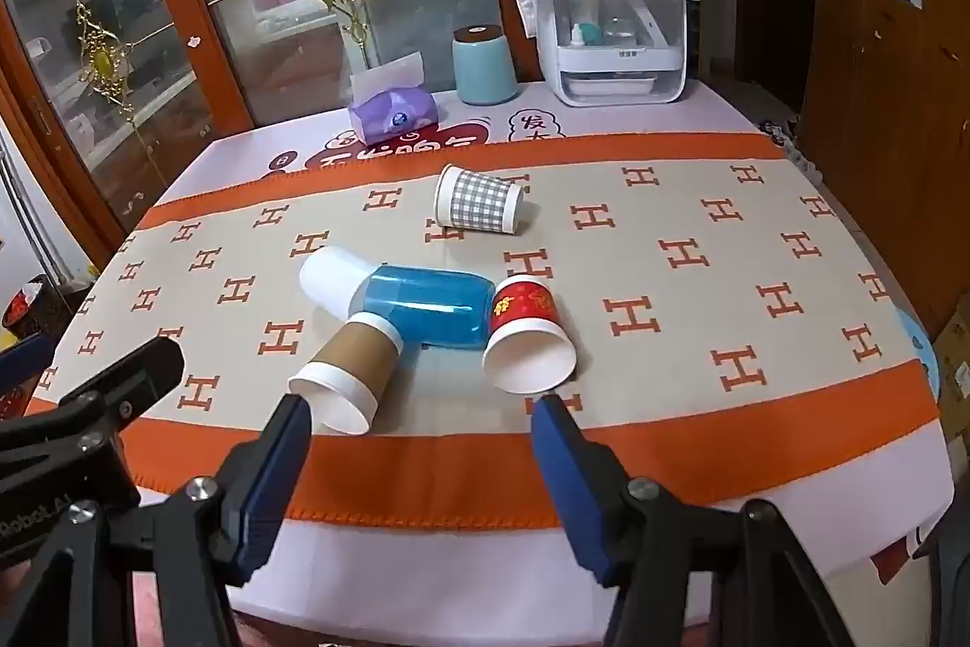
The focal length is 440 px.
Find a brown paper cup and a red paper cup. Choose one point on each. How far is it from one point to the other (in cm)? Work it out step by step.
Brown paper cup: at (341, 384), depth ~ 30.7 cm
Red paper cup: at (527, 355), depth ~ 32.5 cm
Offset in the image plane ~ 14.0 cm
Depth offset = 32.5 - 30.7 = 1.8 cm
Straight-line distance = sqrt(offset in the image plane**2 + depth offset**2) = sqrt(14.0**2 + 1.8**2) = 14.1 cm
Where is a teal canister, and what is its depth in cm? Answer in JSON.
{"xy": [480, 52], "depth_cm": 66.0}
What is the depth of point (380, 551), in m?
0.271
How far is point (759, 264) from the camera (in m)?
0.364
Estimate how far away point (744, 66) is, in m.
2.244
